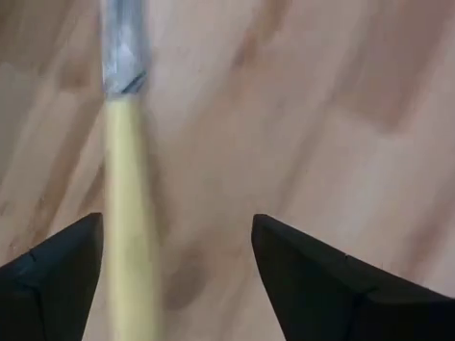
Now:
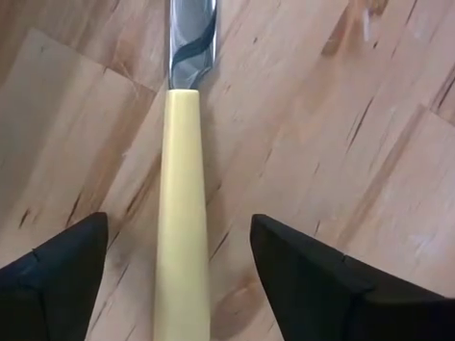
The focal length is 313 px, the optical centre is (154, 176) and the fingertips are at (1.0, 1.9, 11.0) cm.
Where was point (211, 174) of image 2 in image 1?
[152, 166]
